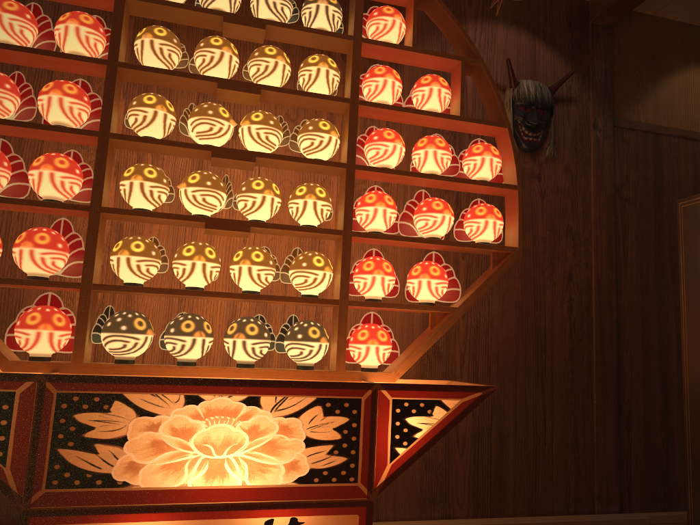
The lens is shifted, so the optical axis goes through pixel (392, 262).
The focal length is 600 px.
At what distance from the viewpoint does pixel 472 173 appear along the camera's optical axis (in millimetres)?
2109

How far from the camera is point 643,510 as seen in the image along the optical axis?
9.14 feet

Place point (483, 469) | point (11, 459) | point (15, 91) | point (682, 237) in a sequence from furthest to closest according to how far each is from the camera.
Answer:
point (483, 469) → point (682, 237) → point (15, 91) → point (11, 459)

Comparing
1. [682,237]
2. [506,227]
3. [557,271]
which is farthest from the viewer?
[557,271]

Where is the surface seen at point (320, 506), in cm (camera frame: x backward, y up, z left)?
(-165, -67, 20)

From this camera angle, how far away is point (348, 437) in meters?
1.70

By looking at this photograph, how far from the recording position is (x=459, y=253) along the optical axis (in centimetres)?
270

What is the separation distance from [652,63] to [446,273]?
1.96 meters

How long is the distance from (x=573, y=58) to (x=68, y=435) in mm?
2705

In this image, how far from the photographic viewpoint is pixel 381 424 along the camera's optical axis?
5.69ft

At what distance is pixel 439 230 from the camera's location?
2.01 meters

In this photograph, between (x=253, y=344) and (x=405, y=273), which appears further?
(x=405, y=273)

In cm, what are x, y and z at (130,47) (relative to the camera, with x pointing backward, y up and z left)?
(-241, 86, 104)

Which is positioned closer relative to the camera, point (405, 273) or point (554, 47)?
point (405, 273)

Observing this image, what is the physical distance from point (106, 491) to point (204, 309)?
36.6 inches

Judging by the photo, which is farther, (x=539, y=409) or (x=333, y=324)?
(x=539, y=409)

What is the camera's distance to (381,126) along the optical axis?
2.67 m

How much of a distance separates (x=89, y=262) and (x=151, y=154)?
817mm

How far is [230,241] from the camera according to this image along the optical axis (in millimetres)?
2419

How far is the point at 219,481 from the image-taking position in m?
1.59

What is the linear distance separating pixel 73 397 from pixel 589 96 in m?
2.60

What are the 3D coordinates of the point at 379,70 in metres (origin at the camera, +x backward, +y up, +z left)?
(-2.02, 0.64, 0.04)

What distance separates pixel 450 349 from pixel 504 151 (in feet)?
2.99
